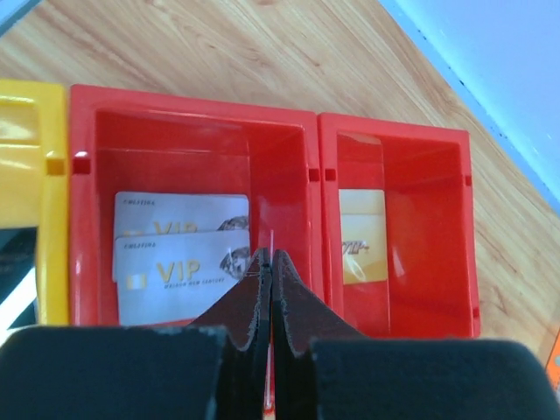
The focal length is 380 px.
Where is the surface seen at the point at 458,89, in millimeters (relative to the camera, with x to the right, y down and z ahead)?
(183, -123, 388)

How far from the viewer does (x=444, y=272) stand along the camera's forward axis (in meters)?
0.270

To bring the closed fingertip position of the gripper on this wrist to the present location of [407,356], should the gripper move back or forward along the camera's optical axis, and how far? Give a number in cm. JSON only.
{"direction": "back", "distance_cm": 11.7}

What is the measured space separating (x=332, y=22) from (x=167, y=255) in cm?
23.7

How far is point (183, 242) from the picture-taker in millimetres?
241

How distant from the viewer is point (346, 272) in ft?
0.972

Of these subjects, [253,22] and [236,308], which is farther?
[253,22]

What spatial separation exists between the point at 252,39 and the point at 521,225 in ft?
1.108

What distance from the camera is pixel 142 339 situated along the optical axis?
3.2 centimetres

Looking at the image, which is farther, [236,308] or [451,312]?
[451,312]

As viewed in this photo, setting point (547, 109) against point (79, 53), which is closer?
point (79, 53)

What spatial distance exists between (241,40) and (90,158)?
0.553ft

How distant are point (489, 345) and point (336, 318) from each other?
52 mm

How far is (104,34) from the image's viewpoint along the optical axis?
9.34 inches

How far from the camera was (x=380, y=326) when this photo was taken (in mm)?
312

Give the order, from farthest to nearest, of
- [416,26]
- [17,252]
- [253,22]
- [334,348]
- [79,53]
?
1. [416,26]
2. [253,22]
3. [79,53]
4. [17,252]
5. [334,348]

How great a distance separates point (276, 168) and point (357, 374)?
206 millimetres

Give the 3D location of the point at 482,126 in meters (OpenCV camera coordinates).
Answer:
(0.206, -0.085, 0.386)

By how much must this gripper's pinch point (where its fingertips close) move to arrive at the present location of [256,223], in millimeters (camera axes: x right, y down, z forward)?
(-12, -10, 110)

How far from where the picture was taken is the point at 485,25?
0.336 m

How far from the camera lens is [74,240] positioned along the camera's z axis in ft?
0.500

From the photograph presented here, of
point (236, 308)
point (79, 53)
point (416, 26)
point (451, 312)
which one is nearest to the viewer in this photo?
point (236, 308)

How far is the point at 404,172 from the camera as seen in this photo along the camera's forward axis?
298mm

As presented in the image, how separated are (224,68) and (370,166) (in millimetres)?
139

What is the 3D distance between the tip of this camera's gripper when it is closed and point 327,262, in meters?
0.062

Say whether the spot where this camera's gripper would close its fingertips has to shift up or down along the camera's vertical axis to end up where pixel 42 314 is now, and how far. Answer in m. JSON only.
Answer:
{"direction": "down", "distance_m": 0.023}

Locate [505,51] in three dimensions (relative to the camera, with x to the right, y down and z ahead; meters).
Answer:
(0.205, -0.145, 0.345)
